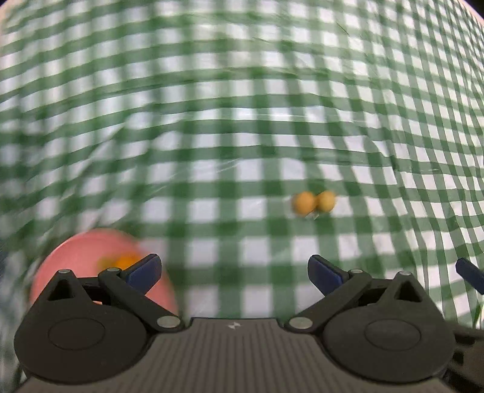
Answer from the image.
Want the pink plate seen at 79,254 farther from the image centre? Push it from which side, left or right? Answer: right
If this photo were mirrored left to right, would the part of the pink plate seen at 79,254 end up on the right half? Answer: yes
